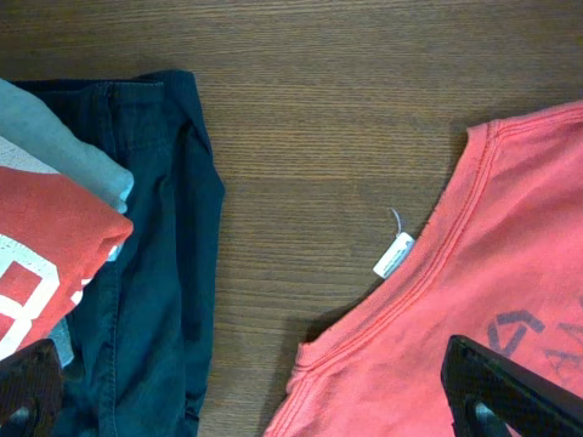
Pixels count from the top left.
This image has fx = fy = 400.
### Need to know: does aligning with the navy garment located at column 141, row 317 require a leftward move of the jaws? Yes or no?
Yes

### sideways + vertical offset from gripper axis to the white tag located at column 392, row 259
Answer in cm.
9.2 centimetres to the right / 6.7 centimetres down

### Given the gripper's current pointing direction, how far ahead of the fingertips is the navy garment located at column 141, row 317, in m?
~0.112 metres

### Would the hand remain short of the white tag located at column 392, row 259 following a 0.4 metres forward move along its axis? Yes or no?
No

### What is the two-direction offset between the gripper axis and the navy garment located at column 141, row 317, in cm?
6.6 centimetres to the left / 8.2 centimetres down

